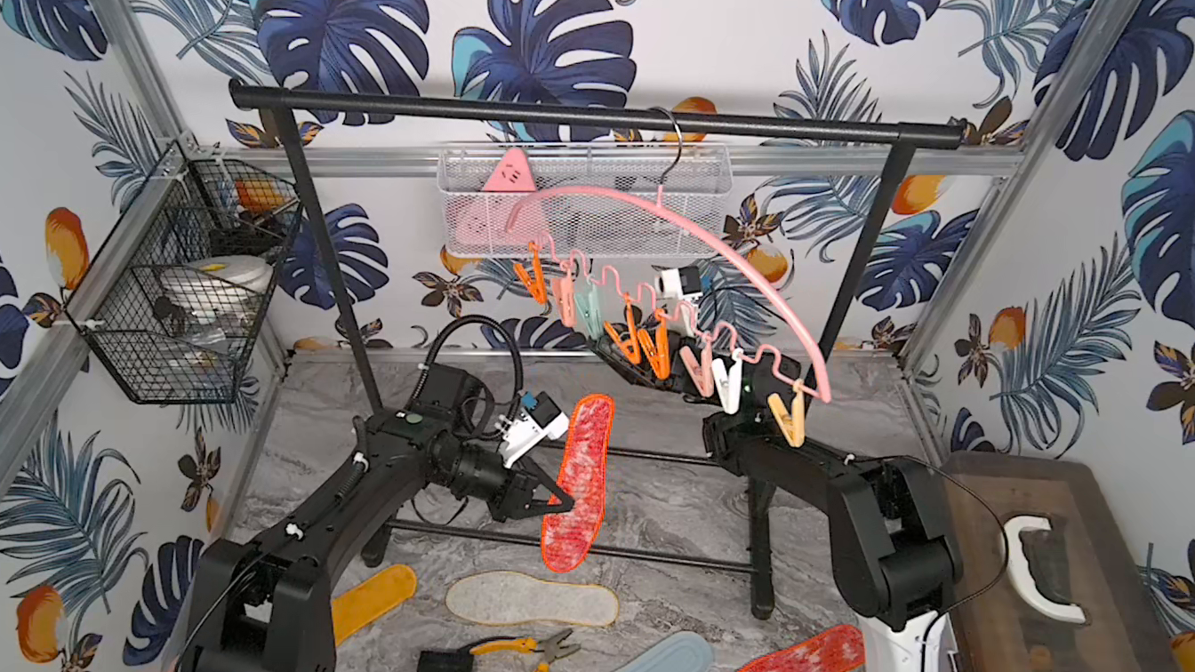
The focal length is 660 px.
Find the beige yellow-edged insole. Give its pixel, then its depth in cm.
(488, 598), 93.0 cm
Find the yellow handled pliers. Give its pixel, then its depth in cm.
(554, 646), 88.4 cm
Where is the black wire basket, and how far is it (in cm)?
(168, 300), 85.7 cm
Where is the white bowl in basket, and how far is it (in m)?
(222, 290), 0.813 m
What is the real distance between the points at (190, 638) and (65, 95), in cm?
65.7
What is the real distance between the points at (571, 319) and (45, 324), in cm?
56.8
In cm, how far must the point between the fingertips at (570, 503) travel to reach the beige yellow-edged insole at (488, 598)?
22.0
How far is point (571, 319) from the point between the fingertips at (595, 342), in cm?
4.6
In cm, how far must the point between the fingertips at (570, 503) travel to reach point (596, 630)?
21.7
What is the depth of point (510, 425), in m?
0.752
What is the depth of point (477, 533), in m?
0.989
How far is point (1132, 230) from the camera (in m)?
0.787
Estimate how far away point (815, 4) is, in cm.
81.1
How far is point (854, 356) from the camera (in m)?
1.282
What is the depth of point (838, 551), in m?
0.607
